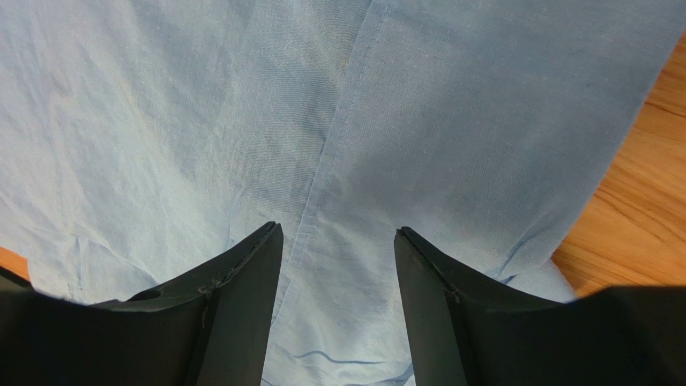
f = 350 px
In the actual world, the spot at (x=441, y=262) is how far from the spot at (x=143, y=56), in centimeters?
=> about 18.6 cm
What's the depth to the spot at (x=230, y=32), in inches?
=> about 6.3 in
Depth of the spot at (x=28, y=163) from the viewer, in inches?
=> about 11.1 in
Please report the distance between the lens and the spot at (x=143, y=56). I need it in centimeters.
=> about 18.5 cm
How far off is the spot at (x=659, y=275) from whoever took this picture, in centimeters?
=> about 15.1 cm
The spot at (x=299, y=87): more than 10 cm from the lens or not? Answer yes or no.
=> yes
